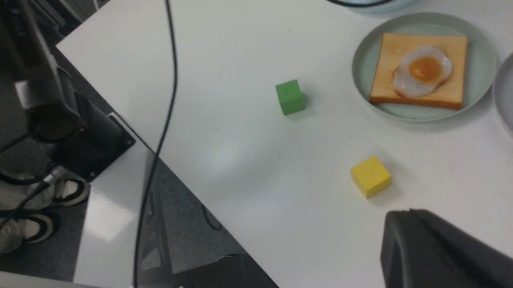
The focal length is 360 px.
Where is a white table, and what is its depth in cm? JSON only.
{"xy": [240, 159], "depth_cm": 55.0}
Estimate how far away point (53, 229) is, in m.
1.636
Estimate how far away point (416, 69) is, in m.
0.491
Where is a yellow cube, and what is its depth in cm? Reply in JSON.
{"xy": [370, 177], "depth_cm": 44.9}
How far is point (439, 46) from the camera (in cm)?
50.4
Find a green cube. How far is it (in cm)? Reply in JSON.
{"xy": [290, 97], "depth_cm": 52.9}
